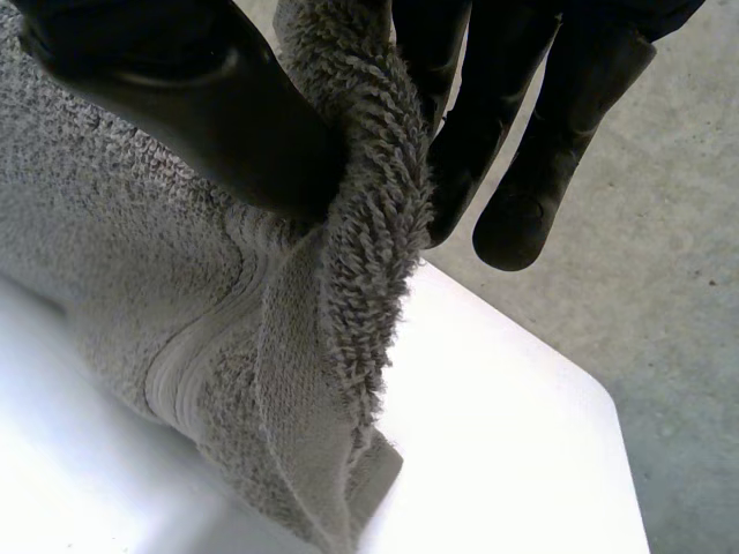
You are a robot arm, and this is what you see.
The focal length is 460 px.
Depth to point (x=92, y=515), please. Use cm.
about 26.3 cm
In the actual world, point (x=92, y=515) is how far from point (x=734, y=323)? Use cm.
about 75.8 cm
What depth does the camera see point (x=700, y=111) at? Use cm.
about 56.7 cm
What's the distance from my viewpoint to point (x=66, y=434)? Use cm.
about 28.6 cm
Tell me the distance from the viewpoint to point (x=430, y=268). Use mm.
about 716 mm
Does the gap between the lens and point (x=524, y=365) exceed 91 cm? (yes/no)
no
